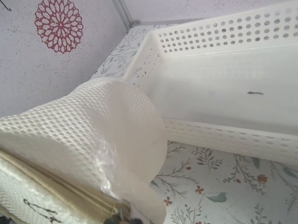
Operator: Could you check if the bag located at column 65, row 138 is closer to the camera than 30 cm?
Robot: Yes.
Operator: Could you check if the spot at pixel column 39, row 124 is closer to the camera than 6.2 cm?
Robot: No.
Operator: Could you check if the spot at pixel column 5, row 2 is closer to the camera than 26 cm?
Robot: No.
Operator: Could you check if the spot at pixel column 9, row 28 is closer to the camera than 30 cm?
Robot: No.
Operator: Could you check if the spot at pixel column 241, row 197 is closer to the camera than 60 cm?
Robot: Yes.
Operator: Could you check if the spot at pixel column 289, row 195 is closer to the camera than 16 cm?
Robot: No.
